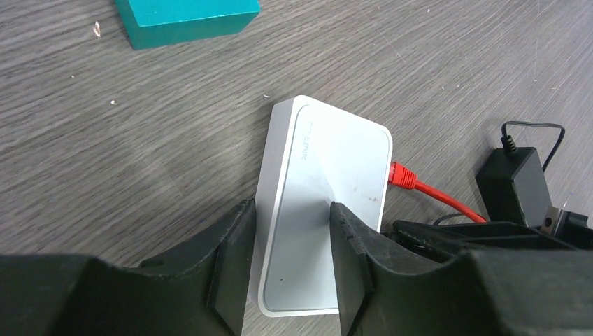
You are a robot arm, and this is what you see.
> The teal block left of the gripper?
a. No
b. Yes
b.
> Please say distance from gripper finger tip until the black power brick.
a. 9.8 cm
b. 19.4 cm
c. 13.8 cm
d. 6.9 cm
b.
> Measured only along the gripper's pointing direction, how far away from the fingertips is the teal block?
a. 2.8 cm
b. 1.4 cm
a.
